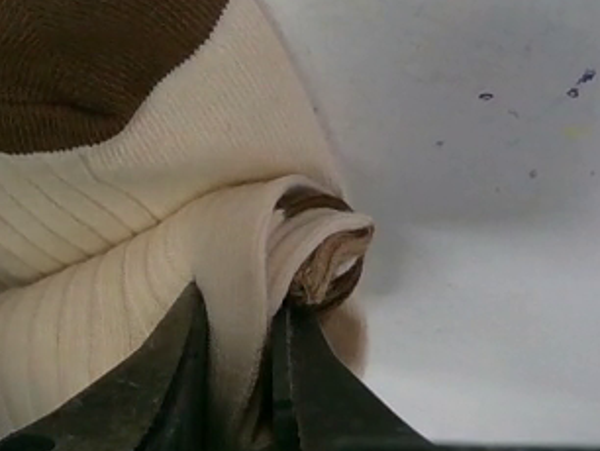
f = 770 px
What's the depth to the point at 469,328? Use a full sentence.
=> The range from the camera to the point at 469,328 is 18.9 cm.
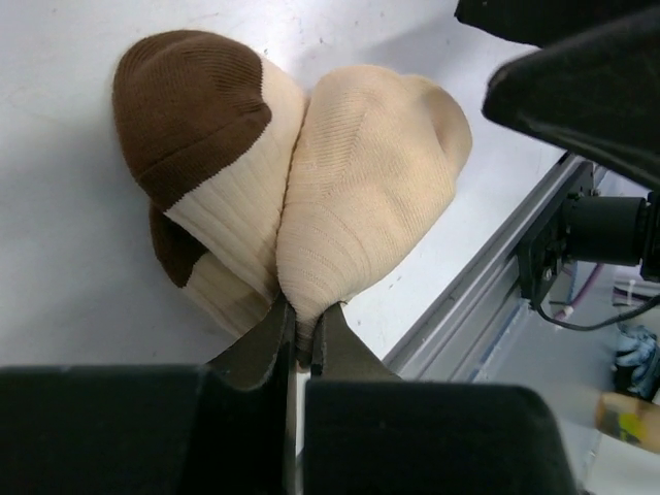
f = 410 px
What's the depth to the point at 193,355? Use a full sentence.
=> The range from the camera to the point at 193,355 is 13.6 cm.
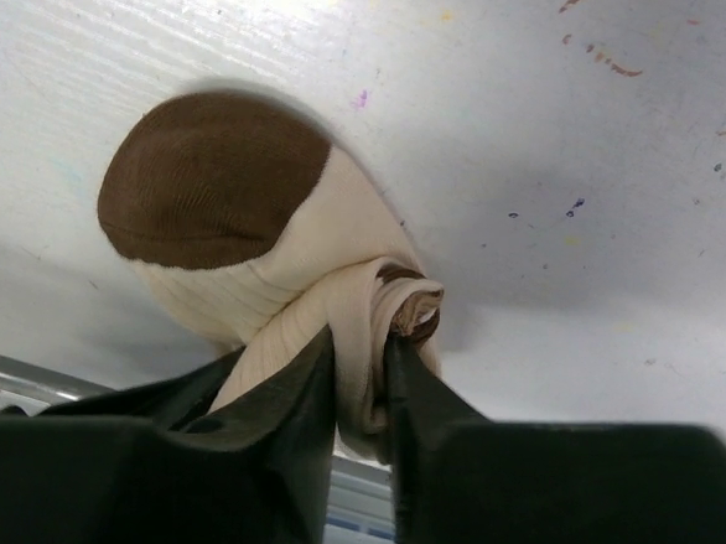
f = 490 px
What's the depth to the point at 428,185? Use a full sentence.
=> The range from the camera to the point at 428,185 is 13.1 cm.
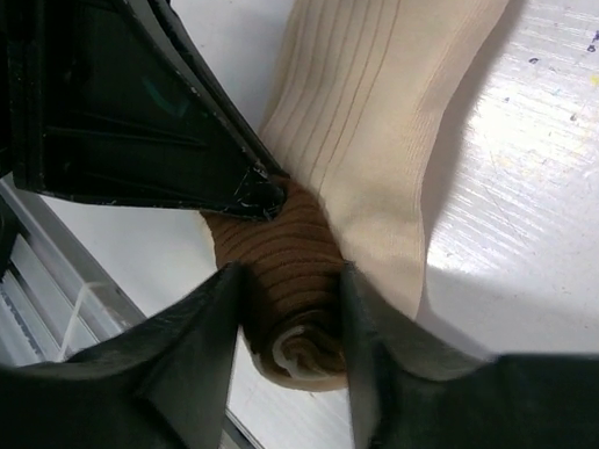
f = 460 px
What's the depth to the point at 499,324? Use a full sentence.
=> The range from the camera to the point at 499,324 is 13.6 cm.
